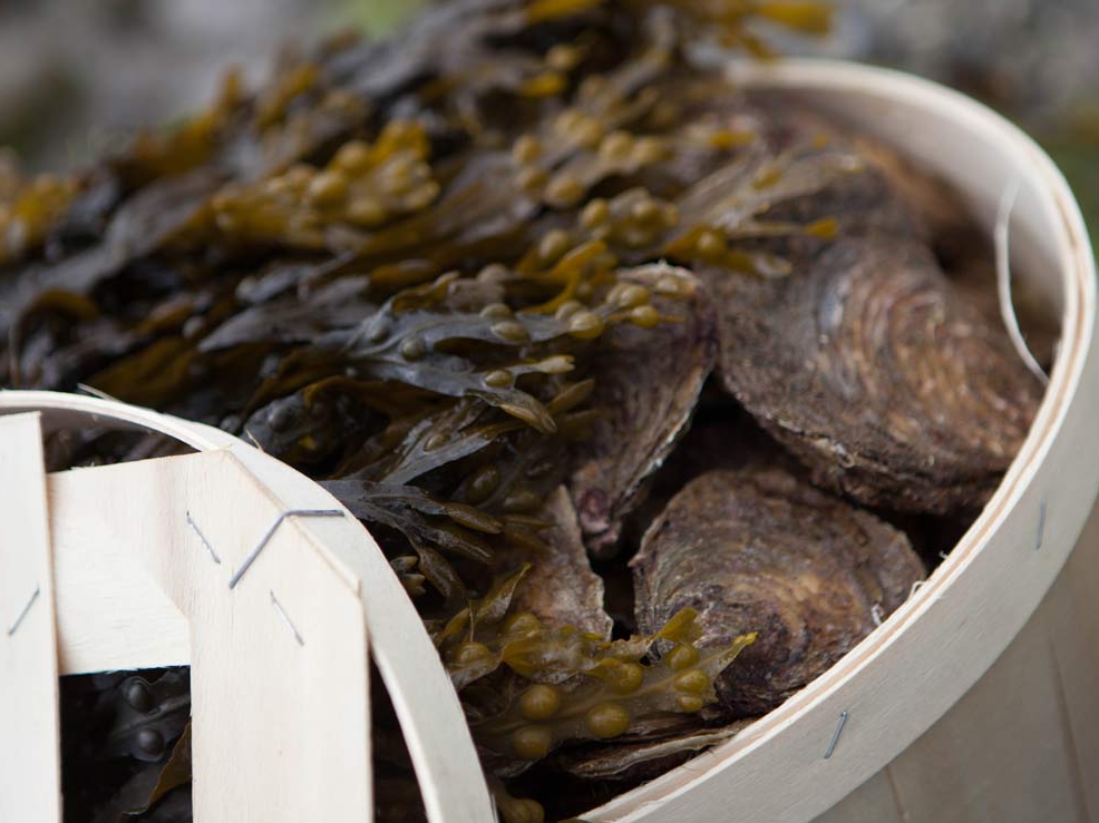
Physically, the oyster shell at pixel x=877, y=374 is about 0.085 m in length.
